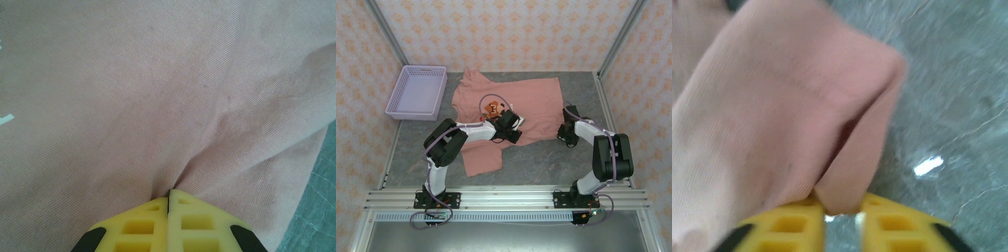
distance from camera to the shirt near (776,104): 8.4 centimetres
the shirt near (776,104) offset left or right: 2.7 centimetres left
